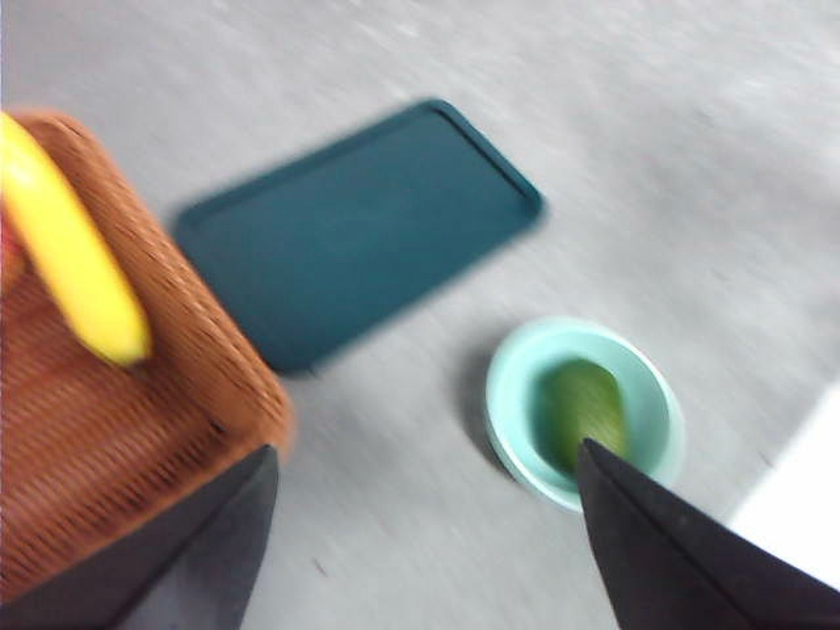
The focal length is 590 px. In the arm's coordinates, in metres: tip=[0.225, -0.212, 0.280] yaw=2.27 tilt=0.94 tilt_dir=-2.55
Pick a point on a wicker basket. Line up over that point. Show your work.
Wicker basket: at (91, 435)
Spot straight below the gripper: (367, 613)
Offset right in the image ≈ -0.165 m
Offset up in the image ≈ 0.088 m
Image right, in the arm's axes = (cos(yaw), sin(yaw)) = (cos(2.27), sin(2.27)) = (-0.644, 0.765)
Image up, in the arm's axes = (-sin(yaw), cos(yaw)) = (-0.765, -0.644)
Move = offset right × image right + offset up × image up = -0.165 × (-0.644, 0.765) + 0.088 × (-0.765, -0.644) = (0.039, -0.183) m
Target = tip + move = (0.225, -0.212) + (0.039, -0.183) = (0.264, -0.395) m
Length of the move = √(0.039² + (-0.183)²) = 0.187 m
Already lined up (within 0.02 m)? 0.187 ≥ 0.02, so no
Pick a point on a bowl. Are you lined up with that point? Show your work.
Bowl: at (519, 394)
Spot straight below the gripper: (367, 613)
Offset right in the image ≈ 0.096 m
Offset up in the image ≈ 0.134 m
Image right, in the arm's axes = (cos(yaw), sin(yaw)) = (cos(2.27), sin(2.27)) = (-0.644, 0.765)
Image up, in the arm's axes = (-sin(yaw), cos(yaw)) = (-0.765, -0.644)
Move = offset right × image right + offset up × image up = 0.096 × (-0.644, 0.765) + 0.134 × (-0.765, -0.644) = (-0.164, -0.013) m
Target = tip + move = (0.225, -0.212) + (-0.164, -0.013) = (0.061, -0.225) m
Length of the move = √((-0.164)² + (-0.013)²) = 0.165 m
Lined up (within 0.02 m)? 0.165 ≥ 0.02, so no
